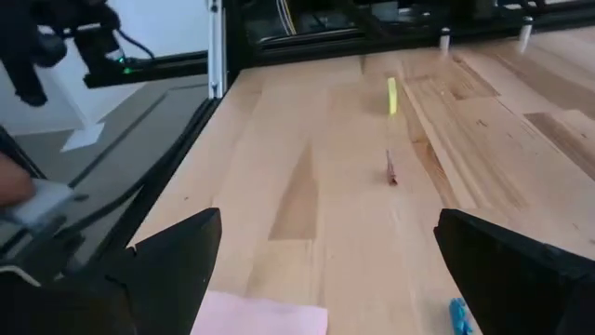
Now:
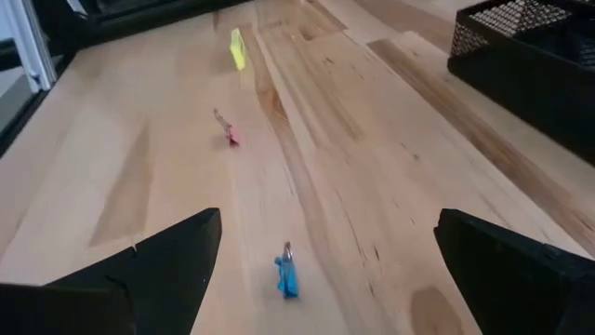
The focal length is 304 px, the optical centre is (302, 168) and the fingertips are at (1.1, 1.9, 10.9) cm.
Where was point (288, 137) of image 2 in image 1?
[446, 189]
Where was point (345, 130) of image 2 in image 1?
[506, 196]
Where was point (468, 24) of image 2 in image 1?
out of view
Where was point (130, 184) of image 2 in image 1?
[299, 195]
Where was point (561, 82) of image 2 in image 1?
out of view
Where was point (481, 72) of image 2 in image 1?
out of view
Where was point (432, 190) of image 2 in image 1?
out of view
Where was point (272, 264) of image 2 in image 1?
[442, 302]
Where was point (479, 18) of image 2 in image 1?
out of view
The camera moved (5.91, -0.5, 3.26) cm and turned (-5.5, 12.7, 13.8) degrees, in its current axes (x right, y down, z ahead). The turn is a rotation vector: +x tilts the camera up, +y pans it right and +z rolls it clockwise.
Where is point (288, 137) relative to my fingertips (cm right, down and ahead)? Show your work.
In image 1: (446, 189)
Lens distortion: small
Corrected for the turn = (446, 189) rotated by (5.5, -12.7, -13.8) degrees = (368, 135)
Shift in x = 368 - 288 = 80 px
Pixels from centre = 368 - 302 = 66 px
Depth = (focal length · move right - pixels from centre · move ahead) / shift = (304 · 5.91 - 66 · 3.26) / 80 = (1796.64 - 215.16) / 80 = 1581.48 / 80 = 19.8 cm
Right of the camera = (x - centre x) · depth / focal length = (288 - 302) · 19.8 / 304 = -0.9 cm
Down from the camera = (y - centre y) · depth / focal length = (137 - 168) · 19.8 / 304 = -2.0 cm
Offset = (right, down, depth) - fingertips = (-0.9, -2.0, 19.8) - (1.1, 1.9, 10.9) = (-2.0, -3.9, 8.9) cm
Is that point where the fingertips would close? no
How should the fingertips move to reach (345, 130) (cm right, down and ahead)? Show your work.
In image 1: (506, 196)
Lens distortion: small
Corrected for the turn = (506, 196) rotated by (5.5, -12.7, -13.8) degrees = (418, 129)
Shift in x = 418 - 345 = 73 px
Pixels from centre = 418 - 302 = 116 px
Depth = (focal length · move right - pixels from centre · move ahead) / shift = (304 · 5.91 - 116 · 3.26) / 73 = (1796.64 - 378.16) / 73 = 1418.48 / 73 = 19.4 cm
Right of the camera = (x - centre x) · depth / focal length = (345 - 302) · 19.4 / 304 = 2.7 cm
Down from the camera = (y - centre y) · depth / focal length = (130 - 168) · 19.4 / 304 = -2.4 cm
Offset = (right, down, depth) - fingertips = (2.7, -2.4, 19.4) - (1.1, 1.9, 10.9) = (1.6, -4.3, 8.5) cm
Is that point where the fingertips would close? no
